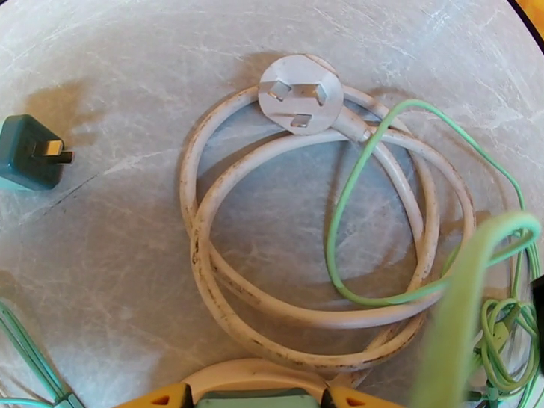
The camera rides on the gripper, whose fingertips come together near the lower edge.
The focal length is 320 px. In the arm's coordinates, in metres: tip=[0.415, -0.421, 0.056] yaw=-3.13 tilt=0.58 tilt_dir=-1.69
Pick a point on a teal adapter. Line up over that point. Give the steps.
Teal adapter: pixel (12, 153)
Where the gripper would land: (262, 393)
Gap right in the image: about -0.100 m
Gap up in the image: about 0.081 m
Image right, in the arm's axes = (cos(yaw), sin(yaw)) = (cos(-3.13), sin(-3.13)) = (-1.000, -0.012)
Image up, in the arm's axes = (-sin(yaw), cos(yaw)) = (0.012, -1.000)
Move = gap right * image right + gap up * image up = -0.100 * (-1.000, -0.012) + 0.081 * (0.012, -1.000) = (0.101, -0.080) m
Target = tip + move = (0.415, -0.421) + (0.101, -0.080) = (0.516, -0.501) m
Length of the move = sqrt(0.101^2 + (-0.080)^2) = 0.129 m
Lined up before moving (within 0.02 m)? 0.129 >= 0.02, so no
